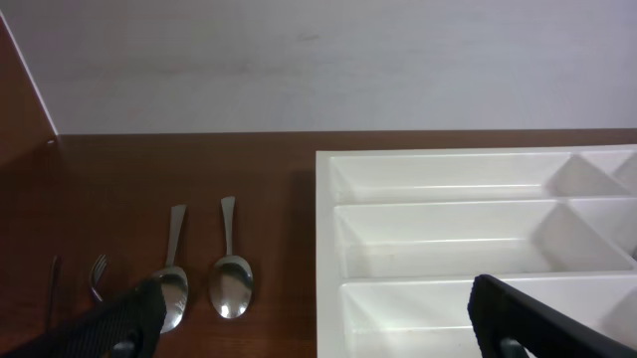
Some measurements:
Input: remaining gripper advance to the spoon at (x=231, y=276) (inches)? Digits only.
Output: 6.3
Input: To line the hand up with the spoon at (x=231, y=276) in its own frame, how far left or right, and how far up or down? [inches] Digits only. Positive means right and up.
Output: -3.2, -5.6
